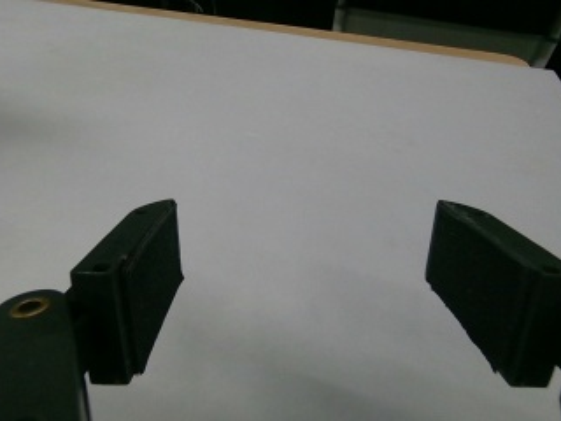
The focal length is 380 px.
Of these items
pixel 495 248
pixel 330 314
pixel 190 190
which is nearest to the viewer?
pixel 495 248

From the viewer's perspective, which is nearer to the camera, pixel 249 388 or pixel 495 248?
pixel 495 248

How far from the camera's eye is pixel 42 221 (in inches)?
6.70

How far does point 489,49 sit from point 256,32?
1.31 m

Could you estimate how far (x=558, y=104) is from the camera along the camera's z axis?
0.28m

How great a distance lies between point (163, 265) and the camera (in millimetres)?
87

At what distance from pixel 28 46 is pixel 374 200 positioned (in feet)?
1.07

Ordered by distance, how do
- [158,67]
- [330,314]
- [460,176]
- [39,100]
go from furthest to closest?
1. [158,67]
2. [39,100]
3. [460,176]
4. [330,314]

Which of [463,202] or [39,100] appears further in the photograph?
[39,100]

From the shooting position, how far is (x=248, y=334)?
0.14 meters

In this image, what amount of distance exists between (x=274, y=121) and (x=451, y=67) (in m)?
0.18

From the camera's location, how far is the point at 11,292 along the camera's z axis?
142 mm

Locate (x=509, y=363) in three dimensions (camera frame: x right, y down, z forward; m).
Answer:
(0.044, 0.029, 0.074)

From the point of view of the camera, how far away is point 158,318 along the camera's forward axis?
84mm

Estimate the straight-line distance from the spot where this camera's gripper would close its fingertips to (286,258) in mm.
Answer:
51

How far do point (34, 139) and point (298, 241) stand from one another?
169 mm

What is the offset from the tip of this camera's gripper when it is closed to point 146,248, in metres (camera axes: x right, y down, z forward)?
(-0.033, 0.001, -0.036)

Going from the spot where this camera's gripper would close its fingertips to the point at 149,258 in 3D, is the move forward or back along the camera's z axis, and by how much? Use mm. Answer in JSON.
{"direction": "back", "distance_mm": 34}

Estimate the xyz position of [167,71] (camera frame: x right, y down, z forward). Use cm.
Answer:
(-8.9, -10.9, 29.6)

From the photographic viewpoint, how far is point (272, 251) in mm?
164

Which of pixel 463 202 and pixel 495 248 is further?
pixel 463 202

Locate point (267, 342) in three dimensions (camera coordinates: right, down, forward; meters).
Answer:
(-0.005, 0.046, 0.133)

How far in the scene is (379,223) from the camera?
180 mm

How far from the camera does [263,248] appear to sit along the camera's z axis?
0.17 metres

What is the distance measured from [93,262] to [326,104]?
8.89 inches

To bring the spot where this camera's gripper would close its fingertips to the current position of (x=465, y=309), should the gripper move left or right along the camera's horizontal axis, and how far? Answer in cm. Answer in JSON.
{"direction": "right", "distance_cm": 3.6}

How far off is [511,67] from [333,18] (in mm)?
1324
